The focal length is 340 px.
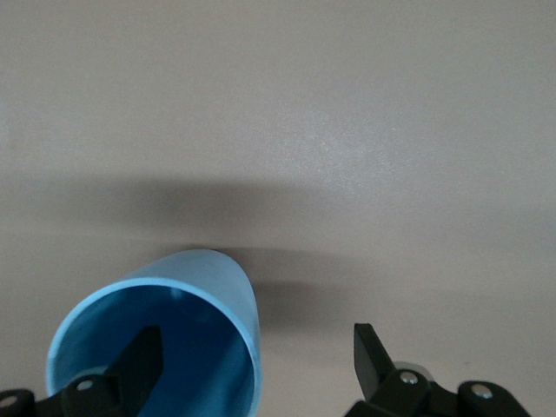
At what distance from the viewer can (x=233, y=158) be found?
0.212 meters

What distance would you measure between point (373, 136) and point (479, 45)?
85 mm

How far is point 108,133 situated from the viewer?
20.9 centimetres

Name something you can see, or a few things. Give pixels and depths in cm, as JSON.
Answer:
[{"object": "cup", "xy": [187, 301], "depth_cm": 22.2}]

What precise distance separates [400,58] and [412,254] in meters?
0.124

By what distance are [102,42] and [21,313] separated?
183 millimetres

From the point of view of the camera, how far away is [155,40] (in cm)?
20.3

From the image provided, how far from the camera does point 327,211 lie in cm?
21.6

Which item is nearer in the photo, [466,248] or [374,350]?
[374,350]

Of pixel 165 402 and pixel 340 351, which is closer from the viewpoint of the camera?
pixel 165 402

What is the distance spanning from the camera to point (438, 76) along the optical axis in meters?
0.207

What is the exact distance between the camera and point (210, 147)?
0.211 meters

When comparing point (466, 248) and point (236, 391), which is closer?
point (236, 391)

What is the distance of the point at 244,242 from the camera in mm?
217

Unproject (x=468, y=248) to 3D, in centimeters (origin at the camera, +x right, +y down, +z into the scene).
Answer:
(12.4, 2.5, 21.9)

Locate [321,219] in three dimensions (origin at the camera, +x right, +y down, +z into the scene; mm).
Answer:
(26, 6, 216)

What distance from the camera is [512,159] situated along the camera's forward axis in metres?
0.213

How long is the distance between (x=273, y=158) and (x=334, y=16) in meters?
0.093
